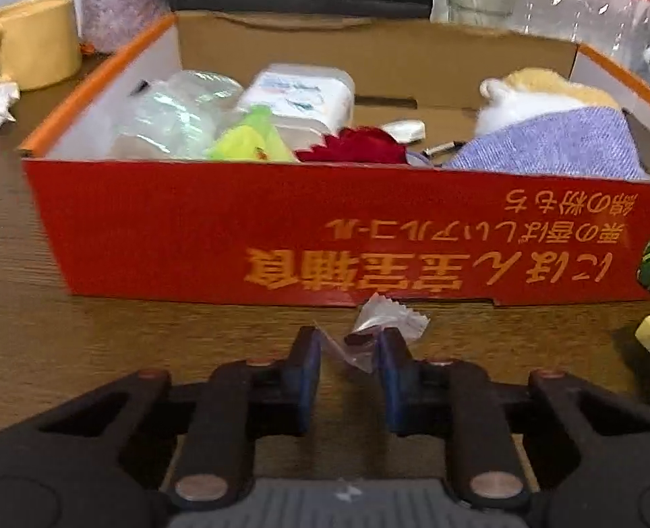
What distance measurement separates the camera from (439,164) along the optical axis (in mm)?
307

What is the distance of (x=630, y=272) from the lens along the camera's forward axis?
0.197 metres

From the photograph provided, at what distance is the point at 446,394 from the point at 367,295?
0.105 meters

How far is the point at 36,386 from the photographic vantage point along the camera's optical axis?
0.555 feet

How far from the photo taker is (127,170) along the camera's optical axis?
0.160 m

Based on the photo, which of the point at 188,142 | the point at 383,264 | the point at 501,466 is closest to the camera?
the point at 501,466

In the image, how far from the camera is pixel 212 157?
20.3 centimetres

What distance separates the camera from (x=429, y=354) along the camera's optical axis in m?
0.190

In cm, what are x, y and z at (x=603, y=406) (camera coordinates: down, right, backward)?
(2.7, 4.9, -7.8)

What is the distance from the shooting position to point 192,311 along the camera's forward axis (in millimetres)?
204

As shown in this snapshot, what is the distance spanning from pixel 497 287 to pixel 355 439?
8.7cm

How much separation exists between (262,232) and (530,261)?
10.5 cm

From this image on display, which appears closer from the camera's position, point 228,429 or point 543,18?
point 228,429

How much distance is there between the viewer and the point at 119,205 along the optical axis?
17.0 cm

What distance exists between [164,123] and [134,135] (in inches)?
0.58

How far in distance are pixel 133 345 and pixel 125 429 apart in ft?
0.404

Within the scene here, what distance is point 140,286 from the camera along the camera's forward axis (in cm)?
19.9

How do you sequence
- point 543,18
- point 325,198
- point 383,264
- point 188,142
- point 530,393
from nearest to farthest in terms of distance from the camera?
point 530,393
point 325,198
point 383,264
point 188,142
point 543,18

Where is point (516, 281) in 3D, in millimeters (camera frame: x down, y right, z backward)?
(8, 79, -198)

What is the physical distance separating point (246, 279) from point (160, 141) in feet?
0.240

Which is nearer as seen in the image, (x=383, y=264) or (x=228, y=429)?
(x=228, y=429)

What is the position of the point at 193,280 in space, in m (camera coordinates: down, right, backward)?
(0.007, -0.052, -0.196)

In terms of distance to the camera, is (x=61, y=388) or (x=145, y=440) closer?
(x=145, y=440)
